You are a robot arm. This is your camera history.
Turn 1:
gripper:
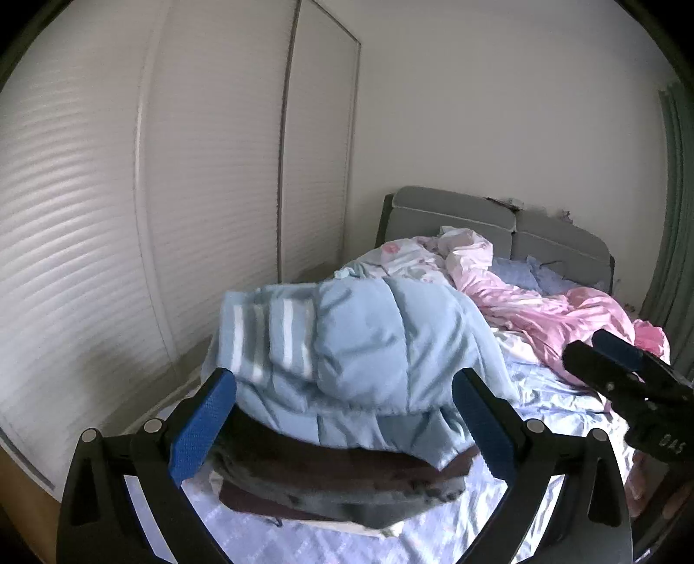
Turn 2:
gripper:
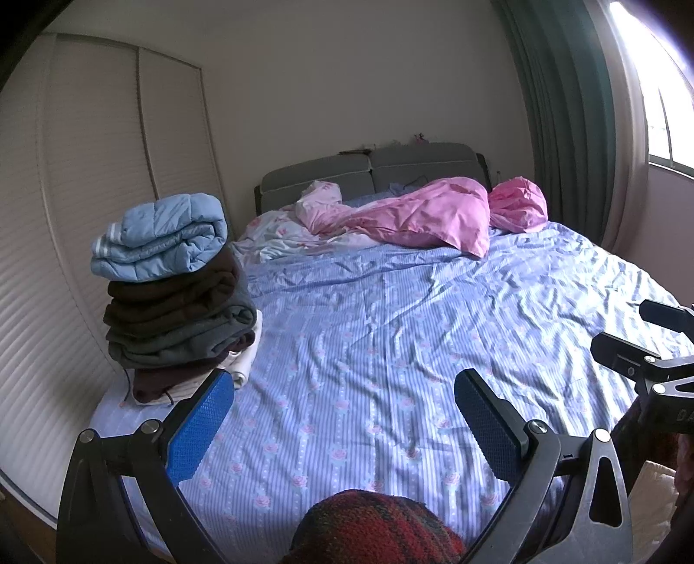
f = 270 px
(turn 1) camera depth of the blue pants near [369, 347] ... 18 cm.
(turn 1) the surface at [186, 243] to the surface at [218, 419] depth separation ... 84 cm.
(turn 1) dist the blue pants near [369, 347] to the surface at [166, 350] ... 110 cm.
